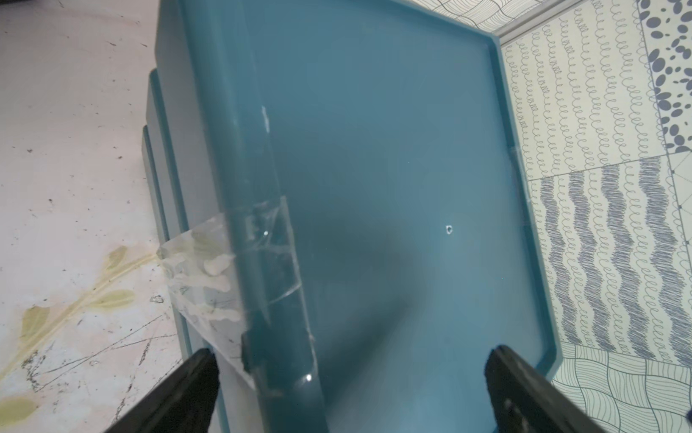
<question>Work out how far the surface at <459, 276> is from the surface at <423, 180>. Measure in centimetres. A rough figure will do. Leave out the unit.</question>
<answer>5</answer>
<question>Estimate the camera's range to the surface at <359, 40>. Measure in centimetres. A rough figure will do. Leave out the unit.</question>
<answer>11</answer>
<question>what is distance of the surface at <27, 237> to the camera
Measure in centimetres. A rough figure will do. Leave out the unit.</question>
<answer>21</answer>
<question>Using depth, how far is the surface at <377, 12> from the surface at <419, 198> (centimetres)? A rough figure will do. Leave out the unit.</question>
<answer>7</answer>
